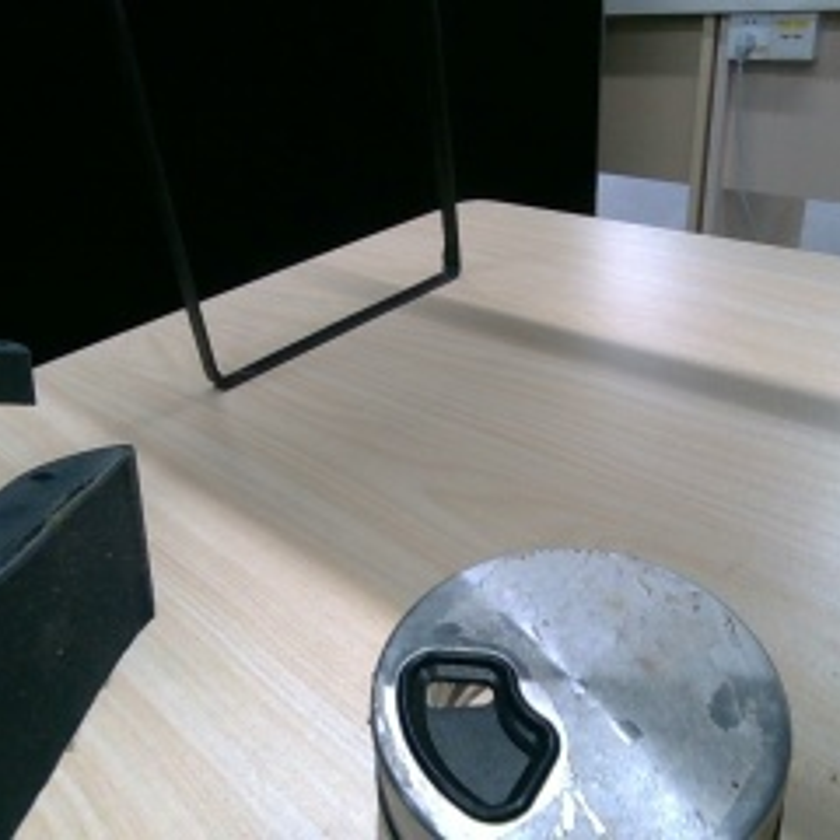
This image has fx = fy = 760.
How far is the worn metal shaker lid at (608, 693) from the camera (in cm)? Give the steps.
True size: about 5.3 cm
Endpoints: (372, 693), (782, 693)
Apparent size = 782 - 372 = 410 px
Depth = focal length * true size / apparent size = 760 * 5.3 / 410 = 9.8 cm
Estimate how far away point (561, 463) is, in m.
0.331
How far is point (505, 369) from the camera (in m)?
0.409
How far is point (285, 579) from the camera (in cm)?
28.4
